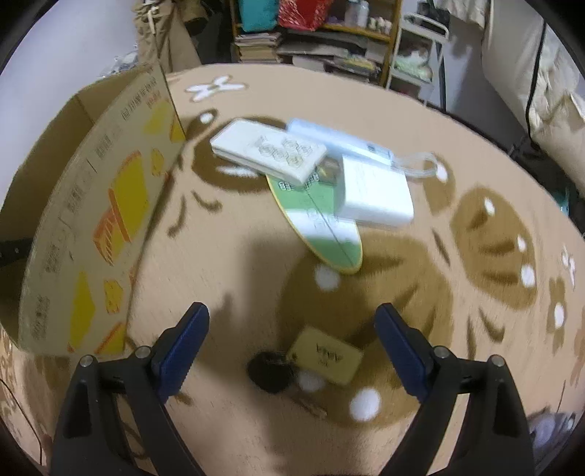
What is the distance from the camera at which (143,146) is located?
151 mm

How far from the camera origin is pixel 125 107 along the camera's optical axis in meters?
0.111

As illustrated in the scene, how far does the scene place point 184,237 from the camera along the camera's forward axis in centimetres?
18.1

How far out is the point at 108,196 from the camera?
0.399 ft

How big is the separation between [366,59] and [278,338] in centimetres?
110.5

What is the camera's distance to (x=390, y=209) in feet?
0.545

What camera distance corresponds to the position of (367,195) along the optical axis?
6.54 inches

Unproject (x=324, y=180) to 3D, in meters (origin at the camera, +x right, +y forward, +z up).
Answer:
(0.031, 0.201, 0.058)

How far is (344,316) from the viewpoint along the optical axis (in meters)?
0.158

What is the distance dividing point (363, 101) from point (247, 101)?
0.167 meters

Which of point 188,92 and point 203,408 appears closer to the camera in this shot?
point 203,408

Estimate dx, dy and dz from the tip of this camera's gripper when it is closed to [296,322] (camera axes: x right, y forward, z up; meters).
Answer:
(0.003, 0.027, -0.020)

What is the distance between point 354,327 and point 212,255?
124 millimetres

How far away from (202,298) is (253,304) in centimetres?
4.1

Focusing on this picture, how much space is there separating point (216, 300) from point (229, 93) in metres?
0.291

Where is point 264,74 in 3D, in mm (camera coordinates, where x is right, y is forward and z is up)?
(-45, 307, 289)

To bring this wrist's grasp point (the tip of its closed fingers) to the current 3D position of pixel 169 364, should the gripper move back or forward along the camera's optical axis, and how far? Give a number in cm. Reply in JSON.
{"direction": "back", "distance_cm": 6.3}

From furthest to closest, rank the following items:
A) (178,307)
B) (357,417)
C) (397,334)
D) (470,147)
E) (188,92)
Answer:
(188,92) → (470,147) → (178,307) → (357,417) → (397,334)

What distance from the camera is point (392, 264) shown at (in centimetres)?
17.4

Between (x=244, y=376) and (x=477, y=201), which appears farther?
(x=477, y=201)

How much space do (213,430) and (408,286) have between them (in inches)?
7.60

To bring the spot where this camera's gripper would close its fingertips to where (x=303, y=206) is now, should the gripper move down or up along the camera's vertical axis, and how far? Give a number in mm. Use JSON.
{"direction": "up", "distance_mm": 68}

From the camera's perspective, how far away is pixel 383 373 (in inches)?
5.48

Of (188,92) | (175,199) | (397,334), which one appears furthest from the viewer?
(188,92)

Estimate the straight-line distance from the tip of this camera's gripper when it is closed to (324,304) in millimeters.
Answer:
41

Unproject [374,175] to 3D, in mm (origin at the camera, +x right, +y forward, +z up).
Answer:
(71, 175, 58)

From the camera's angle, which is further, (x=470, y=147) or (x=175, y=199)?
(x=470, y=147)
